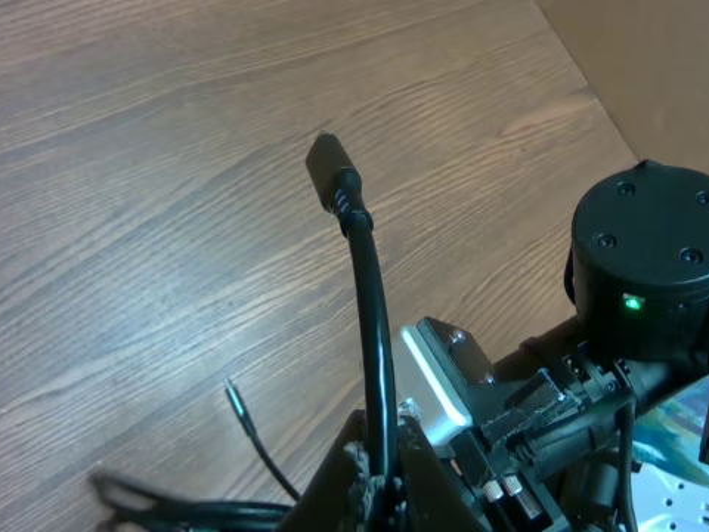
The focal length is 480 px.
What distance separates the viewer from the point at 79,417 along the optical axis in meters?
0.447

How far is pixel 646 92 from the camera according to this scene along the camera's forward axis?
76.6cm

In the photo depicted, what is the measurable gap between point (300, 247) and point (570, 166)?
18.97 inches

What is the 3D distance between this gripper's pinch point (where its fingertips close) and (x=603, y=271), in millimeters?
111

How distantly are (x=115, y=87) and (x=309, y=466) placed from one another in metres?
0.454

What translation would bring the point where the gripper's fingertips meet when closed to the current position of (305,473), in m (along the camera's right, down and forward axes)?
(-0.056, 0.181, 0.404)

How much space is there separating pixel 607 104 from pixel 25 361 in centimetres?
92.0

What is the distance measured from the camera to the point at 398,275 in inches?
23.46

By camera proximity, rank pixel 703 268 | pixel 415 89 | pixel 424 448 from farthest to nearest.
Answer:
1. pixel 415 89
2. pixel 703 268
3. pixel 424 448

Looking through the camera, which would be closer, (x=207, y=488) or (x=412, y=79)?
(x=207, y=488)

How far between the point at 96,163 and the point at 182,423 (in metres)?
0.277

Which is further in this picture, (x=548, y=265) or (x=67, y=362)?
(x=548, y=265)

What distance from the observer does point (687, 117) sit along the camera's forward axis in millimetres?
734

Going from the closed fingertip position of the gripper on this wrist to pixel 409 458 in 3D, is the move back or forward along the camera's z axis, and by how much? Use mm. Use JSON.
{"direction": "back", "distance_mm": 23}

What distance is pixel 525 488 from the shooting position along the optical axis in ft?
0.625

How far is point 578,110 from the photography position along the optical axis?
804 millimetres

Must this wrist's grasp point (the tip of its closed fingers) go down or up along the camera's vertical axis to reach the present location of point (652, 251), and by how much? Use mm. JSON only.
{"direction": "up", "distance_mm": 39}

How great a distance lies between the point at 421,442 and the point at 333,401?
0.467 metres

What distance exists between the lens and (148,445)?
0.459 metres

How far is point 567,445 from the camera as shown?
0.202 metres

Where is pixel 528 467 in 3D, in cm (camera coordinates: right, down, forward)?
(7.2, 8.4, 19.4)

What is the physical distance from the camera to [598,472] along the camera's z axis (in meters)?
0.226

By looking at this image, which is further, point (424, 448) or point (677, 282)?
point (677, 282)

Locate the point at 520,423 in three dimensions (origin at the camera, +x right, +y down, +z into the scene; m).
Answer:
(0.056, 0.053, 0.156)

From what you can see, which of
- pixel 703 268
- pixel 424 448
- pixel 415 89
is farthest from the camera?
pixel 415 89

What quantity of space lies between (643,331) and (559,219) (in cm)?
59.0

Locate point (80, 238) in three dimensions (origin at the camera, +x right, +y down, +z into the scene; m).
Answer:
(-0.265, -0.027, 0.485)
